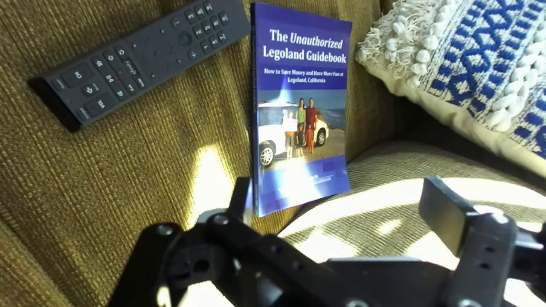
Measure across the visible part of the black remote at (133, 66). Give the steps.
Real size ~ 18.2 cm
Endpoints: (48, 107), (245, 14)
Size in pixels = sqrt((245 - 48)**2 + (107 - 14)**2) = 218 px
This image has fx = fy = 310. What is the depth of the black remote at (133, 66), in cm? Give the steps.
Depth = focal length * real size / size in pixels = 310 * 18.2 / 218 = 25.9 cm
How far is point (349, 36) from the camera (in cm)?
41.8
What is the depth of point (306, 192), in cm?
40.9
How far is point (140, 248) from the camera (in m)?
0.098
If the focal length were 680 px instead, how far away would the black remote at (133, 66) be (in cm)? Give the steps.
Depth = focal length * real size / size in pixels = 680 * 18.2 / 218 = 56.8 cm
